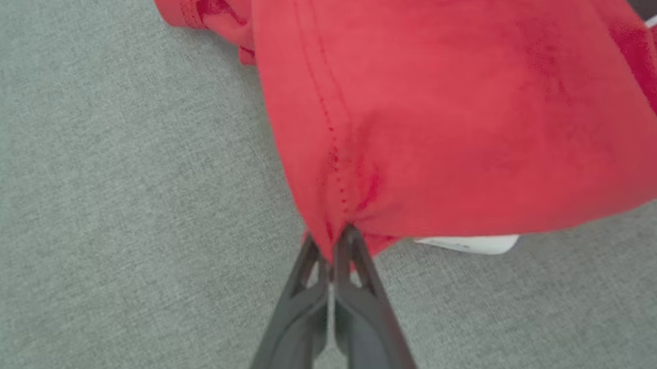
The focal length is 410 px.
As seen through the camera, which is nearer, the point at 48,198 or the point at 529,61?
the point at 529,61

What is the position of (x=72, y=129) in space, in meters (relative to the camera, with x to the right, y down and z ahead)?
(-0.115, -0.024, 0.178)

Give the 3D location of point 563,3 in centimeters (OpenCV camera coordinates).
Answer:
(6.9, -5.4, 12.0)

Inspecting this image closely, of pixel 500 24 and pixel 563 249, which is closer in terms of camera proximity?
pixel 500 24

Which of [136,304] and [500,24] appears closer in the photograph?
[500,24]

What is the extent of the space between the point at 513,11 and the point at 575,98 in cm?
3.2

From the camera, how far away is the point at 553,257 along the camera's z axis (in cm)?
15.5

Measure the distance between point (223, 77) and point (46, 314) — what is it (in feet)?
0.40

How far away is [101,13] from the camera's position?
0.20m

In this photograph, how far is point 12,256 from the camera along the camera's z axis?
164 millimetres

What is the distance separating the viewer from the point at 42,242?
0.17 m

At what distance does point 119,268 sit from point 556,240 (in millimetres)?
172

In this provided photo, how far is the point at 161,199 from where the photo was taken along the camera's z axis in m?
0.17

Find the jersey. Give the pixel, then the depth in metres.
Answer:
(459, 75), 0.119 metres

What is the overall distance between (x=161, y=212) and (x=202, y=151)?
1.17 inches

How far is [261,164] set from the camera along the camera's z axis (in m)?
0.17

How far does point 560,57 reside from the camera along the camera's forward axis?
12.1 centimetres

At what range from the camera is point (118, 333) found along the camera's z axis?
15.3 cm
